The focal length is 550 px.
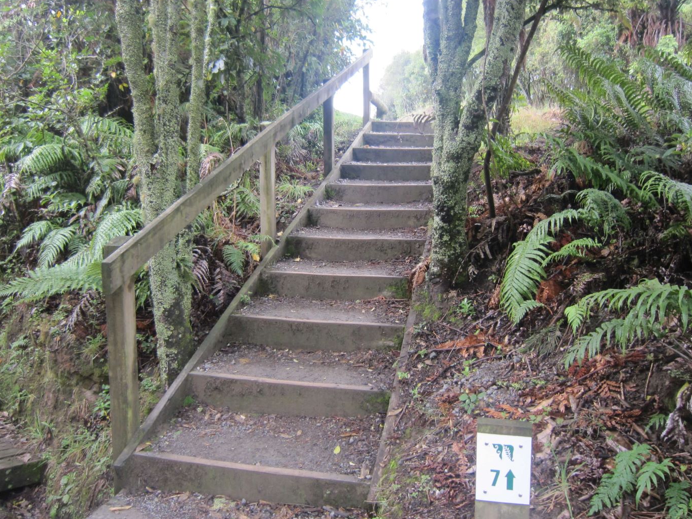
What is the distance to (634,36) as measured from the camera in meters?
7.92

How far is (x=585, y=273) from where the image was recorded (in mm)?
2939

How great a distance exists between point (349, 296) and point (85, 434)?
2.10 metres

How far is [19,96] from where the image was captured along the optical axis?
5543 mm

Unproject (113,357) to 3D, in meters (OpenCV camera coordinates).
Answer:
(-1.25, 0.52, 3.00)

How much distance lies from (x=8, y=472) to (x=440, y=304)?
3179 millimetres

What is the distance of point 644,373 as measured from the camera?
2.46m

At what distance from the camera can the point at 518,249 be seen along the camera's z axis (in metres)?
3.08

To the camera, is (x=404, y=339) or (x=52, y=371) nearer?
(x=404, y=339)

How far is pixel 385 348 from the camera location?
12.5ft

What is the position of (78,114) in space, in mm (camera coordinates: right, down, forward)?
(-2789, -1509, 5720)

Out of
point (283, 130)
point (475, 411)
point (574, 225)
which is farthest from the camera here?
point (283, 130)

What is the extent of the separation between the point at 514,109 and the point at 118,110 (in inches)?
175

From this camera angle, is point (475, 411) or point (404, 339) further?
point (404, 339)

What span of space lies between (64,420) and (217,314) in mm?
1326

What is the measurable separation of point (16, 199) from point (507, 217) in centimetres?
465

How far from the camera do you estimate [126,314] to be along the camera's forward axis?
300cm

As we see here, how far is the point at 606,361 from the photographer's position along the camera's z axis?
2.58 meters

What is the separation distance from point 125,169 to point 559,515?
15.6 ft

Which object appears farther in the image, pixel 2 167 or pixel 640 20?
pixel 640 20

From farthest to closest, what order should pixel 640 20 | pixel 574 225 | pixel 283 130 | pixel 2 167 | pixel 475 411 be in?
pixel 640 20 → pixel 2 167 → pixel 283 130 → pixel 574 225 → pixel 475 411

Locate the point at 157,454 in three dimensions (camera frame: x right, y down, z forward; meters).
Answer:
(-1.04, 1.07, 3.10)

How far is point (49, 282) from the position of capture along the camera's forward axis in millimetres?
3978
